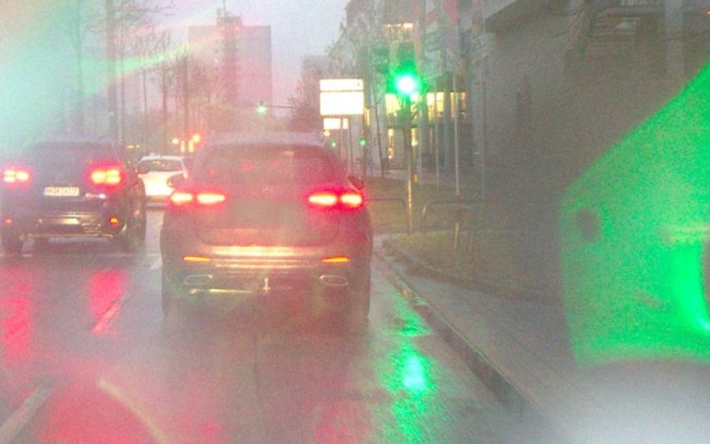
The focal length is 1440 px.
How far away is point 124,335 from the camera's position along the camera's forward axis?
11.8 m

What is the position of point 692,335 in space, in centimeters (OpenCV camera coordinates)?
(255, 81, 1104)

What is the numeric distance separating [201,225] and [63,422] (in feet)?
13.1

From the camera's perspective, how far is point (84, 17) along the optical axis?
4592 cm

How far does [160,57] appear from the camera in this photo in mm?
11796

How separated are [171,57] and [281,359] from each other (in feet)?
8.29

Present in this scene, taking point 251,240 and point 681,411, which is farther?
point 251,240

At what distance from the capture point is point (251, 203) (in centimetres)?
1185

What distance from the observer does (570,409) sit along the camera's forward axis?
8428 millimetres

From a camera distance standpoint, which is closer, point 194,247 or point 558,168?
point 194,247

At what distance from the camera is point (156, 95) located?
11.8 metres

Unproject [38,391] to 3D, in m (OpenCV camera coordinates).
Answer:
(-1.96, 1.00, 8.88)

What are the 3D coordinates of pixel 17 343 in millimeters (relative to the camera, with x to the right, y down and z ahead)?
(-2636, 906, 11195)

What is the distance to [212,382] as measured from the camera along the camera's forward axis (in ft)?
38.6

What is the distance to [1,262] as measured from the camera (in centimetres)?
1951

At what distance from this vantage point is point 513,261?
55.3 ft

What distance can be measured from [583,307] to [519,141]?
84.9 ft

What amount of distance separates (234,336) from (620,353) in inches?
127

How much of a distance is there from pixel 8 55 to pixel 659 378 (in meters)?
26.0

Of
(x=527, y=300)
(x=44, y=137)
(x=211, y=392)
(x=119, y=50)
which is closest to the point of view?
(x=211, y=392)

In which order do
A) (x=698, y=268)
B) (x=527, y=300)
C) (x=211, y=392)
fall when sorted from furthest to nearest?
1. (x=698, y=268)
2. (x=527, y=300)
3. (x=211, y=392)

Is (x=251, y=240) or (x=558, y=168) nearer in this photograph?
(x=251, y=240)

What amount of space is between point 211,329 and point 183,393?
1.81 feet
